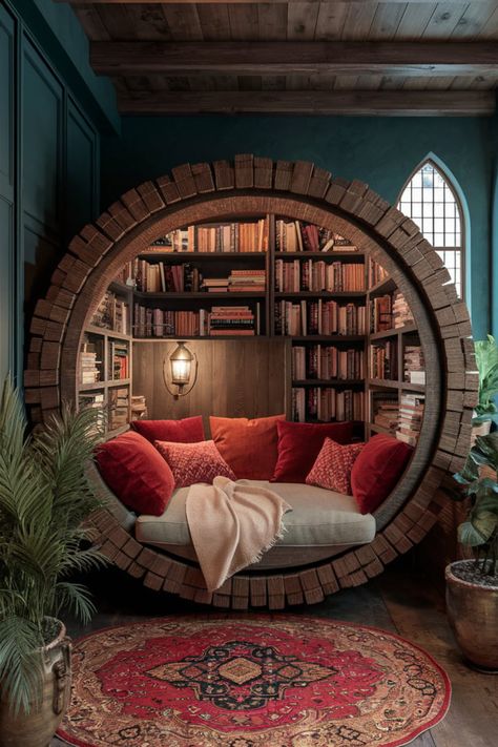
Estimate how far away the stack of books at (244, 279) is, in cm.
502.3
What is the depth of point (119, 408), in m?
4.762
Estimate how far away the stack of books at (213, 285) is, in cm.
503.1
